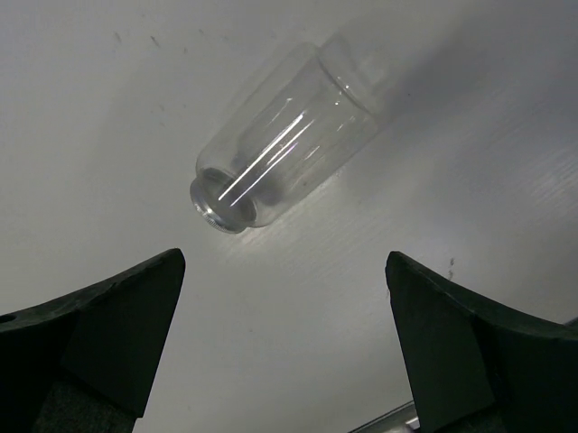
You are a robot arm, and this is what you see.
Laterally, the bottle at (310,116) lies away from the gripper tips by 0.6in to the right.
From the viewpoint of this photo, the bottle at (310,116) is 10.3in away.
